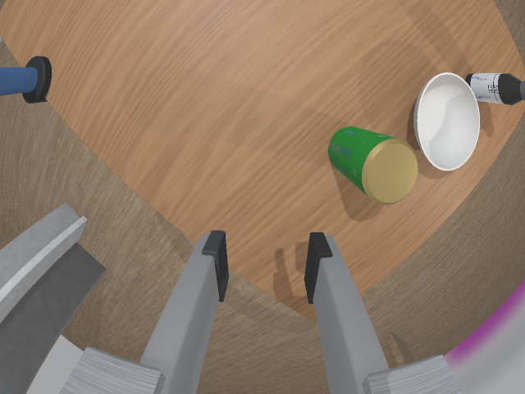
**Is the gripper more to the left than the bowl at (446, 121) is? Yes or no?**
yes

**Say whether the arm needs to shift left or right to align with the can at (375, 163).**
right

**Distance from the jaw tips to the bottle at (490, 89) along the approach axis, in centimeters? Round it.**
18 centimeters

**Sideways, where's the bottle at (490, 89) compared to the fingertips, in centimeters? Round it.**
right: 35 centimeters

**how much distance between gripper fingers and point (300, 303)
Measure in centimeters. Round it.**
38 centimeters

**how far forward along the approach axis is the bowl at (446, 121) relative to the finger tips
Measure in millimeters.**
234 millimeters

